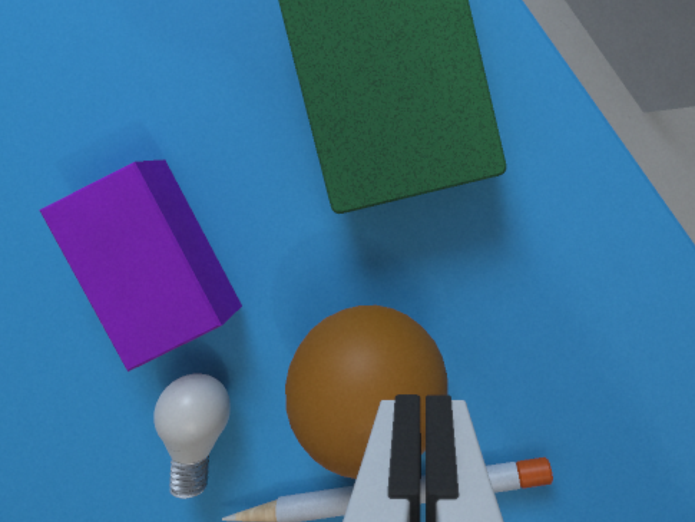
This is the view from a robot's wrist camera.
Question: Quick one: fingertip distance to the block located at column 142, row 261? A rough figure will do.
Answer: 13 cm

Question: How far left/right, up/down and in/out from the fingertips is the pen? A rough figure will do.
Answer: Left: 3 cm, down: 10 cm, forward: 9 cm

Question: Quick one: fingertip distance to the bulb? A rough figure will do.
Answer: 13 cm

Question: How far laterally do the gripper fingers have to travel to be aligned with the ball? A rough figure will do.
Answer: Left: 2 cm

